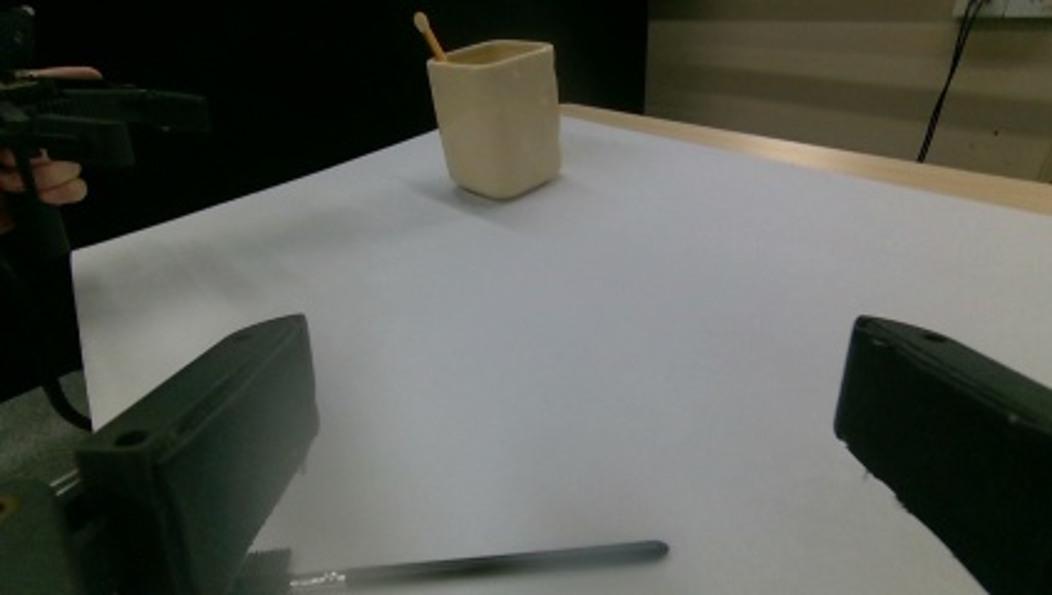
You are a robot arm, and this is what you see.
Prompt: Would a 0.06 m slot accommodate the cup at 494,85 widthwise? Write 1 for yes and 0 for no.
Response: 0

